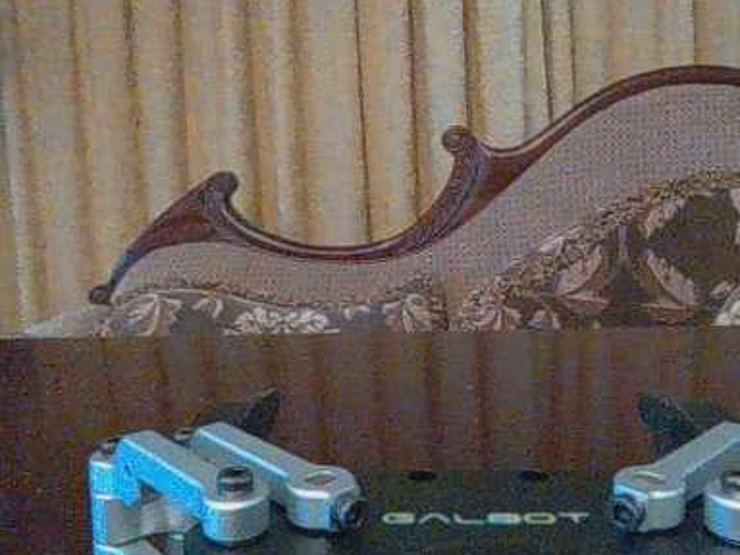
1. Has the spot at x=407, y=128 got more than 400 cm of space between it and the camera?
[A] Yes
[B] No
[B] No
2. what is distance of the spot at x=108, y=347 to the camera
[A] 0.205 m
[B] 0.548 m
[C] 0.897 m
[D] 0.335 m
[B] 0.548 m
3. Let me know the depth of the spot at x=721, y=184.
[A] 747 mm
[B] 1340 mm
[B] 1340 mm
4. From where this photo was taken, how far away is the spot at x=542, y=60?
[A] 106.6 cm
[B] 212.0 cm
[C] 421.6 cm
[B] 212.0 cm
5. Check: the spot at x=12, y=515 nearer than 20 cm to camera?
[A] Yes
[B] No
[B] No
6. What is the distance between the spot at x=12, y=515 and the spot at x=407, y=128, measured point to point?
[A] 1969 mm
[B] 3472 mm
[A] 1969 mm
